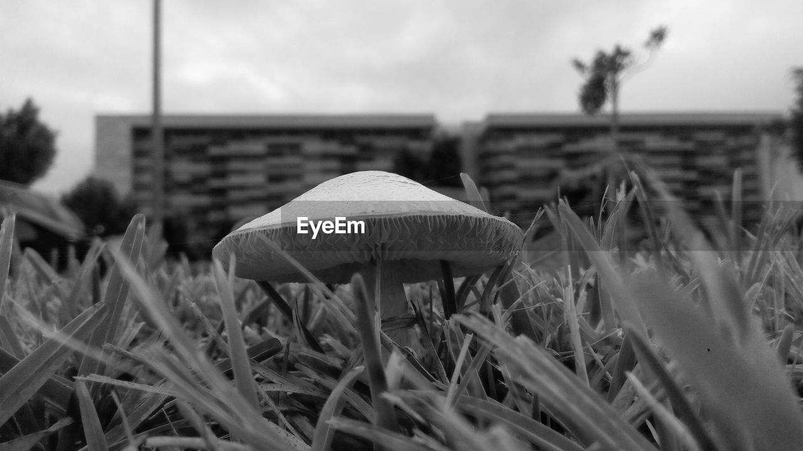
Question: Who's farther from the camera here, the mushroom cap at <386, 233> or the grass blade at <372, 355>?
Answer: mushroom cap

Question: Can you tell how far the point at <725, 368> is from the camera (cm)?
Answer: 7.5

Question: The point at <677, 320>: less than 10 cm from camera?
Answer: yes

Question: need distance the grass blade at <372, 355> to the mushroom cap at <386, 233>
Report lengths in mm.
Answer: 41

